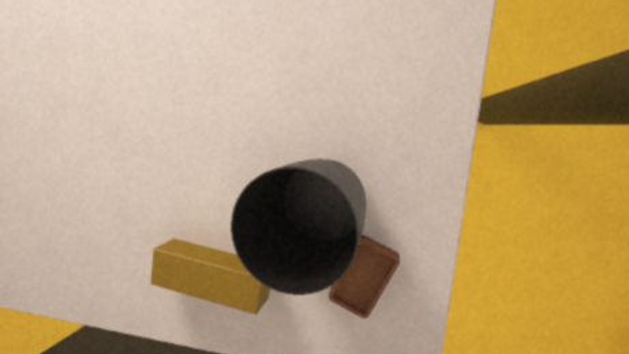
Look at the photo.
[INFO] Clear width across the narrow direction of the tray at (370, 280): 44 millimeters
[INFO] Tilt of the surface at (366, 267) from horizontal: 0°
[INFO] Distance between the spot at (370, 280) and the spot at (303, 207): 117 millimeters
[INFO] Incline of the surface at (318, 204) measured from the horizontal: 0°
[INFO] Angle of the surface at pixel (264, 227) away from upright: 2°
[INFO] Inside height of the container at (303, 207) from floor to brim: 144 millimeters
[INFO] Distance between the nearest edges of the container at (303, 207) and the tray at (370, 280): 9 millimeters
